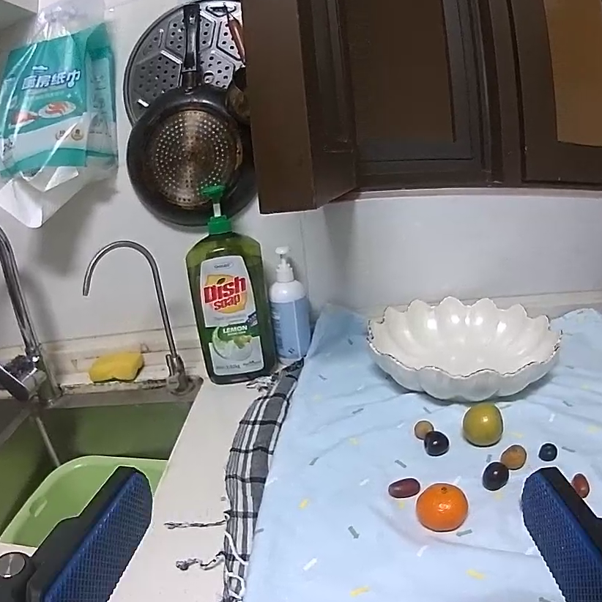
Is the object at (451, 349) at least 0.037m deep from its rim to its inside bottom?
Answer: Yep.
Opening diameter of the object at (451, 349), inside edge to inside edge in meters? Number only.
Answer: 0.267
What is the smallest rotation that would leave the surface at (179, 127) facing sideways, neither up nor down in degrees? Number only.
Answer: 2
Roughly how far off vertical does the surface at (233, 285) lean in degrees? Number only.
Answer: 0
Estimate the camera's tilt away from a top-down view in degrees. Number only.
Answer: 73
